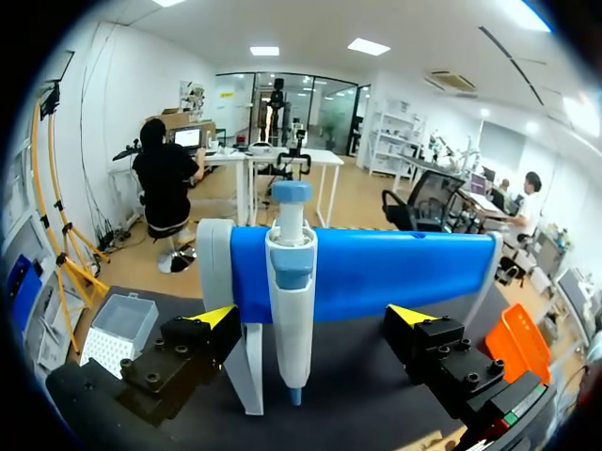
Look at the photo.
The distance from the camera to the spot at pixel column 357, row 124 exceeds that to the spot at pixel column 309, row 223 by 276 cm.
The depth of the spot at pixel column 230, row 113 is 436 cm.
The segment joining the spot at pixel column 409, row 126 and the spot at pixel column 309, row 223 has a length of 362 cm.
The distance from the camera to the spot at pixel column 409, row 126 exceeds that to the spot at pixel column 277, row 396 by 345 cm.
